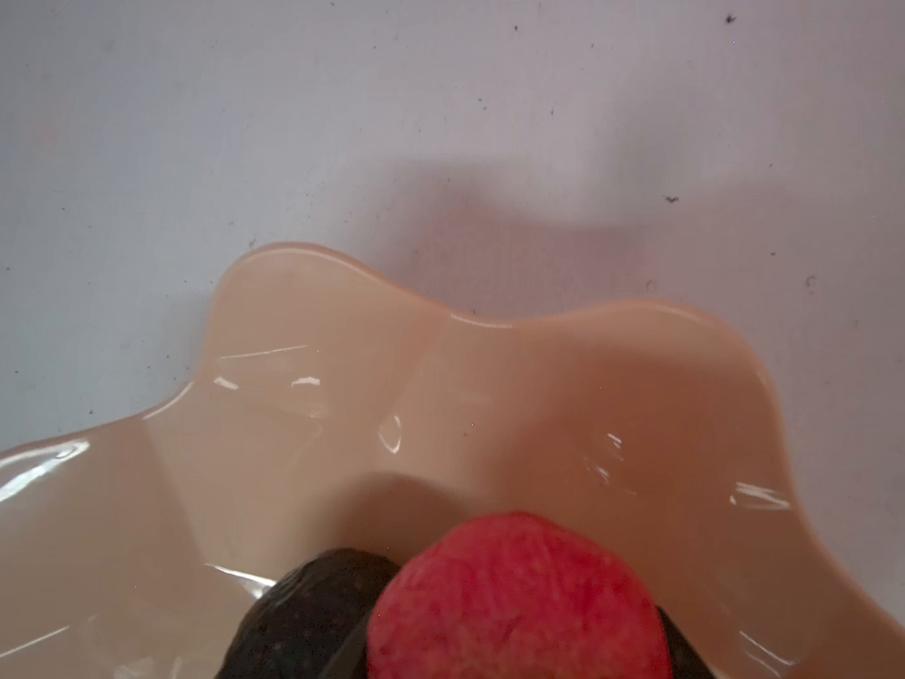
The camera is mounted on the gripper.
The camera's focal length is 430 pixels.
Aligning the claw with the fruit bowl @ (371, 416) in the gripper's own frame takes 4 cm left and 2 cm up.
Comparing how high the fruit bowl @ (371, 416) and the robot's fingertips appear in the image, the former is higher.
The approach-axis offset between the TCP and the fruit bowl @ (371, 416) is 5 cm.
